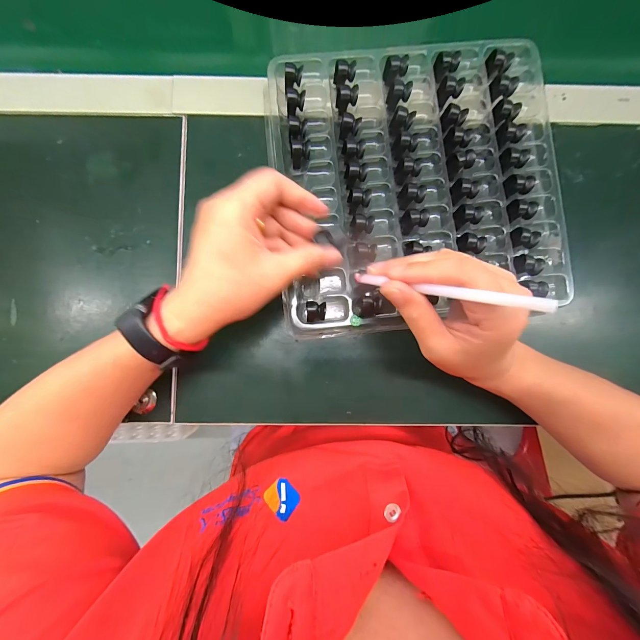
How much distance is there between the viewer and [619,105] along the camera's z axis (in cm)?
30.7

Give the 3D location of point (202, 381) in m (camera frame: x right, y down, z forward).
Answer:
(-0.111, 0.058, 0.276)

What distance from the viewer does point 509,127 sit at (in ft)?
0.87

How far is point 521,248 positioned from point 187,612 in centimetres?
35.2

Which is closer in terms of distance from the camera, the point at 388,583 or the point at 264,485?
the point at 388,583

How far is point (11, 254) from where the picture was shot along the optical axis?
1.072 feet

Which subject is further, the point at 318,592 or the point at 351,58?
the point at 351,58

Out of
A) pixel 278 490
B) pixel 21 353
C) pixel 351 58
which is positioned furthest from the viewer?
pixel 21 353

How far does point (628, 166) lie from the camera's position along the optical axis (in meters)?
0.30

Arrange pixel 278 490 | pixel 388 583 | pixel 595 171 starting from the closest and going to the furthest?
pixel 388 583 < pixel 278 490 < pixel 595 171

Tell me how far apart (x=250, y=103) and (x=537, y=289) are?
327 mm

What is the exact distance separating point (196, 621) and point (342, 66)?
1.304 ft

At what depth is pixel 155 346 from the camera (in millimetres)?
195

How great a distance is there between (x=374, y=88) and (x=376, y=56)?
0.03 metres

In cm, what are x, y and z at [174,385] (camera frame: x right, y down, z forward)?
(-13.7, 6.2, 27.3)

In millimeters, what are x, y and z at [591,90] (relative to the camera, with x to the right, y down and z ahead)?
(277, -235, 297)

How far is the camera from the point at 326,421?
282mm

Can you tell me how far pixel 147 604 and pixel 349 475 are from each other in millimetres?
140

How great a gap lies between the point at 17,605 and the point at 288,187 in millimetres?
274

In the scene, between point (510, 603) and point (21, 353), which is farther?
point (21, 353)

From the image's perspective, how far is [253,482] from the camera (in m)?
0.21

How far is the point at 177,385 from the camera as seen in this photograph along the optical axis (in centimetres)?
27.4

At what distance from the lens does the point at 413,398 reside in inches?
11.58
